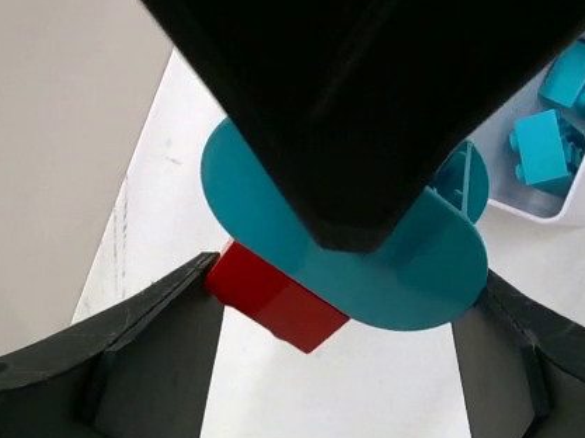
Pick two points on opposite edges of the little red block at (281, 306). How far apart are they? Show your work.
Real size ≈ 3.2 cm
Opposite edges: (216, 263), (327, 337)
Apparent size = √((327 − 216)² + (337 − 263)²) = 133 px
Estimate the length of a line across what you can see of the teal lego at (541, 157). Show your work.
Real size ≈ 3.4 cm
Opposite edges: (530, 184), (559, 116)
Apparent size = √((559 − 530)² + (184 − 116)²) = 74 px
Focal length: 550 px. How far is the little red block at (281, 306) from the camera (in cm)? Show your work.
Distance from the camera = focal length × real size / apparent size = 550 × 3.2 / 133 = 13.2 cm
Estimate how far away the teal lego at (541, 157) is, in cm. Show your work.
Distance from the camera = focal length × real size / apparent size = 550 × 3.4 / 74 = 25.3 cm
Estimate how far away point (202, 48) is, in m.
0.062
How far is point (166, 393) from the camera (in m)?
0.105
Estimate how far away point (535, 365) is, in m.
0.080
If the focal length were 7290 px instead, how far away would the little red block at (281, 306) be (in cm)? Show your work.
Distance from the camera = focal length × real size / apparent size = 7290 × 3.2 / 133 = 175.4 cm
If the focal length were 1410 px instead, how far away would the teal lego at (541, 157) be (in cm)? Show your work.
Distance from the camera = focal length × real size / apparent size = 1410 × 3.4 / 74 = 64.8 cm
